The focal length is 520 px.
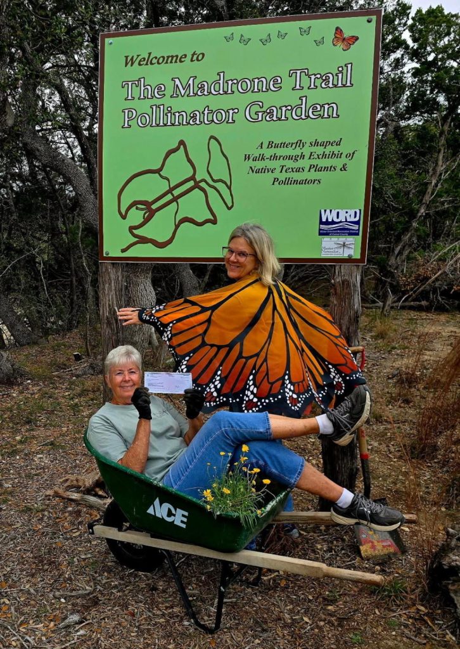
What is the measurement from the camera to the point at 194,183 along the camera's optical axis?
281 centimetres

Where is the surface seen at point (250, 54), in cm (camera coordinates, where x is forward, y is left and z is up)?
(268, -11, 139)

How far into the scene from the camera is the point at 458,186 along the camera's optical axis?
868 centimetres

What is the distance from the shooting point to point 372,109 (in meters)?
2.55

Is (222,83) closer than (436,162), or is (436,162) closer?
(222,83)

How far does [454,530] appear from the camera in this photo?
89.4 inches

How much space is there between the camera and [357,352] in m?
2.62

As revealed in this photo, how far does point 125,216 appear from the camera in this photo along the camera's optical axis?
295 cm

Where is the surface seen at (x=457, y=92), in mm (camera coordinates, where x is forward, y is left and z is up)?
(8594, -3763, 3826)

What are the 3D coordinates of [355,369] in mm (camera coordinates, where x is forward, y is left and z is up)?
(2535, -613, -221)

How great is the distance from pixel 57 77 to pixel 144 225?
446 centimetres

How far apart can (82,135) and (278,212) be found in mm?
5707

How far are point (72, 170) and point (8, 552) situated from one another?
489 centimetres

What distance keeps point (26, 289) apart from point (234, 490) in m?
7.83

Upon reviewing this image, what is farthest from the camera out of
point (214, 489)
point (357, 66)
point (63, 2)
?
point (63, 2)

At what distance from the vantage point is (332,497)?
221 cm

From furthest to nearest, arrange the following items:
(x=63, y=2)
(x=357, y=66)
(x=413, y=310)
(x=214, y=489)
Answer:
1. (x=413, y=310)
2. (x=63, y=2)
3. (x=357, y=66)
4. (x=214, y=489)

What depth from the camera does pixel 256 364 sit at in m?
2.45

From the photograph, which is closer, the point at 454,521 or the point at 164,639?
the point at 164,639

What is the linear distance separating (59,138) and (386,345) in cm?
607

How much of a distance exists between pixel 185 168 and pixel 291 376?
127 centimetres

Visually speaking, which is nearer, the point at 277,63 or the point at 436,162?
the point at 277,63

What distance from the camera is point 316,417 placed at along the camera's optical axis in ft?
7.34
